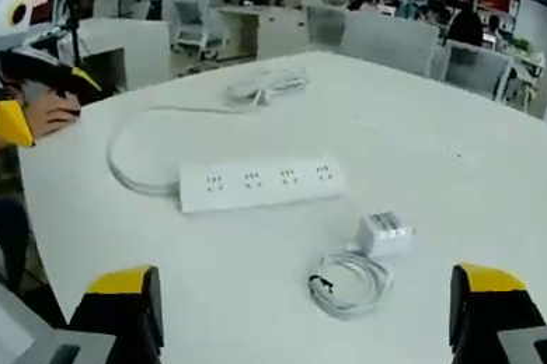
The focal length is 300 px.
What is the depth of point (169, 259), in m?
0.252
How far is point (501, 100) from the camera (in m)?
1.521
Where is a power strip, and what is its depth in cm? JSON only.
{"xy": [226, 186], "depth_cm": 32.7}
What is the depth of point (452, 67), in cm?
152.6
